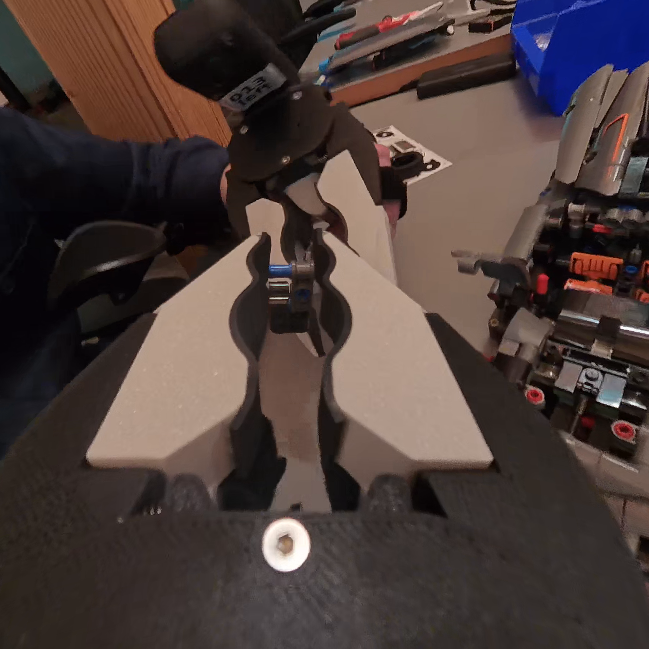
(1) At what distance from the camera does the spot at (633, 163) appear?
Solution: 0.222 m
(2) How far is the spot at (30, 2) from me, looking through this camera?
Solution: 0.470 m
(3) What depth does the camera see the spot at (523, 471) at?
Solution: 0.069 m
